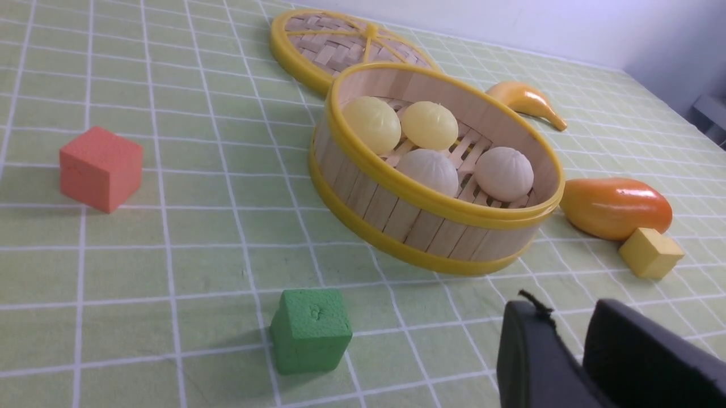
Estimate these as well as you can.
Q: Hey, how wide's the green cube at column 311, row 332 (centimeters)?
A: Maybe 4.6 cm.
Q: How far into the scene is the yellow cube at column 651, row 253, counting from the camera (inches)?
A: Somewhere near 18.9 in.
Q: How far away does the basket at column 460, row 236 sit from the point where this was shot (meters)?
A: 0.374 m or so.
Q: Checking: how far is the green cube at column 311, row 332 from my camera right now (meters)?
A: Depth: 0.273 m.
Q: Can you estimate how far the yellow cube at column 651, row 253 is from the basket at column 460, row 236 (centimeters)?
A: approx 22.5 cm
